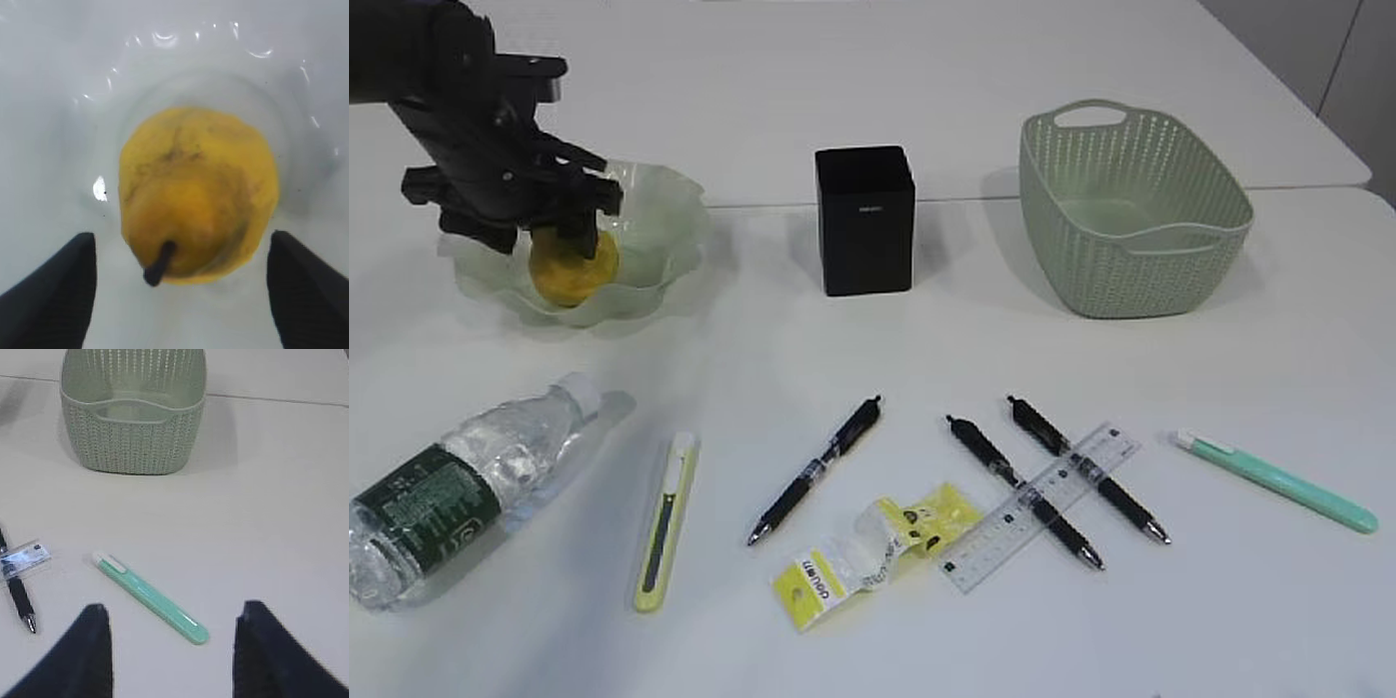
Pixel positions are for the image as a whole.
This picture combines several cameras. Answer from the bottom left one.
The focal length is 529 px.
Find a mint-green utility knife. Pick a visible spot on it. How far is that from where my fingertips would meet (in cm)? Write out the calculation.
Where the fingertips would meet: pixel (170, 618), depth ~ 12.1 cm
Mint-green utility knife: pixel (150, 597), depth ~ 44.5 cm
Forward = object depth - fingertip depth = 44.5 - 12.1 = 32.4 cm
Right of the fingertips ~ -2.0 cm
Down from the fingertips ~ 5.1 cm
Straight-line distance = sqrt(forward**2 + right**2 + down**2) = sqrt(32.4**2 + (-2.0)**2 + 5.1**2) = 32.9 cm
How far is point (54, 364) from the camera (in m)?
0.759
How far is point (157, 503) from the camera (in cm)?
55.2
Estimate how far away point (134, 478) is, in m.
0.581
